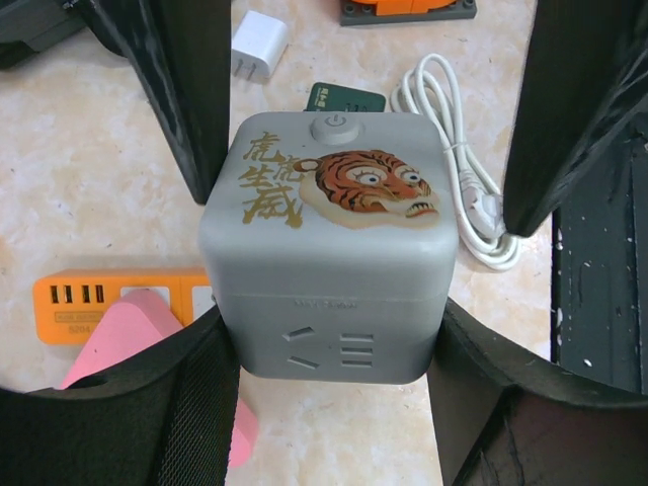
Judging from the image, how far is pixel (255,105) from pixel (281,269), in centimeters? 32.8
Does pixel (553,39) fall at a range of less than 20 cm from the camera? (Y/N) Y
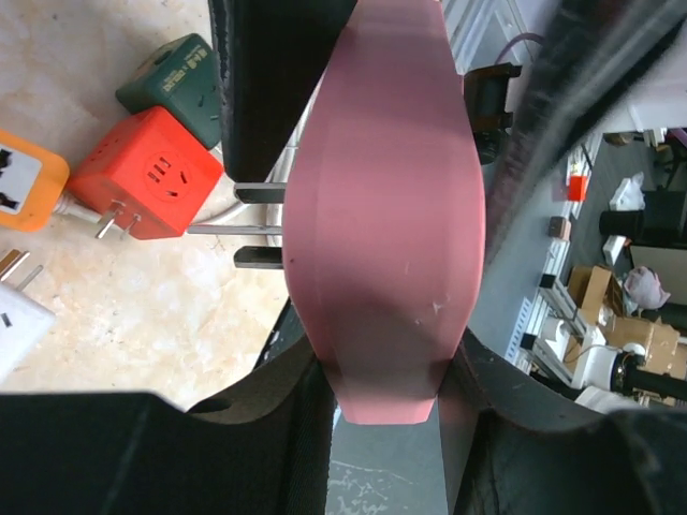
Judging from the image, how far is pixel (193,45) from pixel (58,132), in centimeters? 10.2
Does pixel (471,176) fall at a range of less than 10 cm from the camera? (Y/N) Y
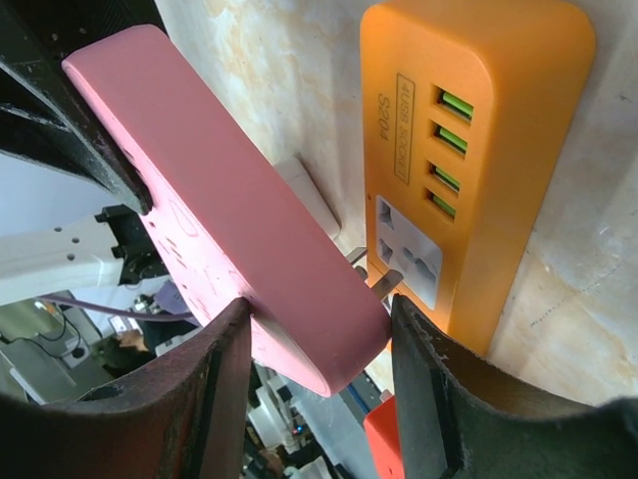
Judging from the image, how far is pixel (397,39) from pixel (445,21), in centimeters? 1.4
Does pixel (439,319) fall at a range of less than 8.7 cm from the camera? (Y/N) N
